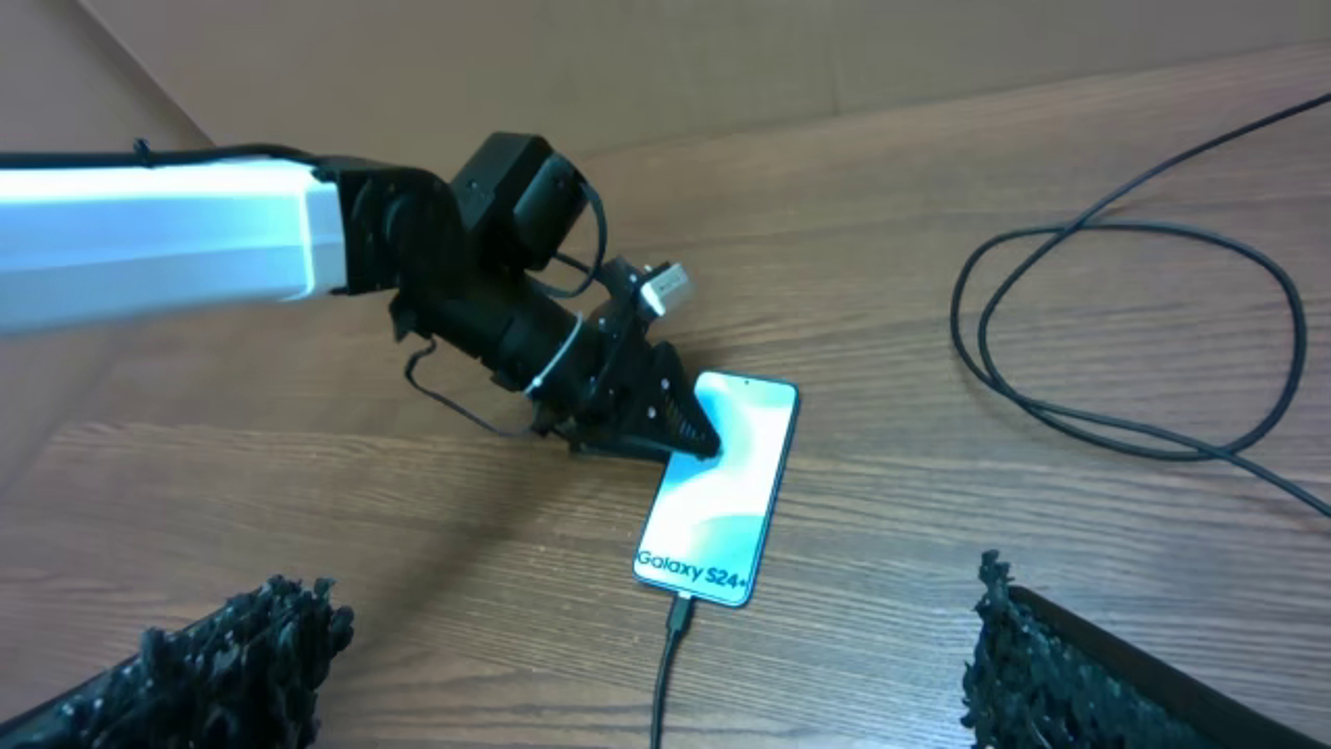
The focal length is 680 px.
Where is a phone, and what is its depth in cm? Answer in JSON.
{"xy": [710, 519], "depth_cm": 43.5}
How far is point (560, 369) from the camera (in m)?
0.386
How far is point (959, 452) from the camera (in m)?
0.413
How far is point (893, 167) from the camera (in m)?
0.581
